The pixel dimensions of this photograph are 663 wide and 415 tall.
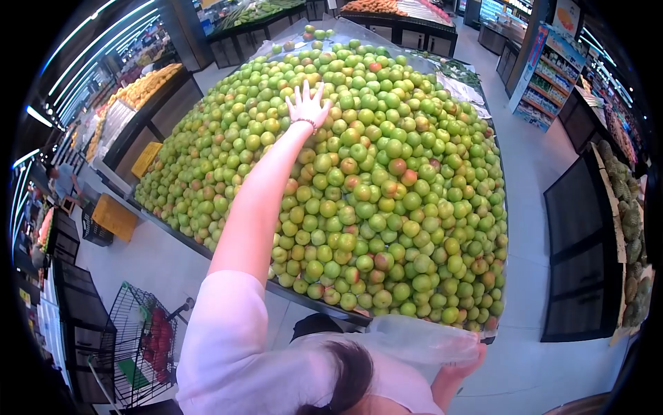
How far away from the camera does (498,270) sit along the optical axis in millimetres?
418

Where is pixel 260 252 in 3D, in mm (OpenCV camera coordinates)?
(-91, 45, 247)

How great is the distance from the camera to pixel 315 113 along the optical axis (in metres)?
0.438

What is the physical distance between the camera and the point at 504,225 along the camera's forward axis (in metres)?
0.475

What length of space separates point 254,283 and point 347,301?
1.015ft

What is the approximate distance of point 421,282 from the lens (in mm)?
417

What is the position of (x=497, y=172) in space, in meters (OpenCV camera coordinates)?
(0.502, -0.131, 0.506)

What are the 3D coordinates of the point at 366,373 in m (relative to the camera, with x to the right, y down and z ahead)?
(0.033, 0.169, 0.179)

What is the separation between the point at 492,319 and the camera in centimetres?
38.3

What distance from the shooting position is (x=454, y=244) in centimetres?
42.1

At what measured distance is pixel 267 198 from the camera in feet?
0.942

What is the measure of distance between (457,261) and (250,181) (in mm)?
433

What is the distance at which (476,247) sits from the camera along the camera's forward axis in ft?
1.394

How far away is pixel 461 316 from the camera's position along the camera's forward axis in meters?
0.394

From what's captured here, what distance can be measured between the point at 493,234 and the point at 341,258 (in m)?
0.408
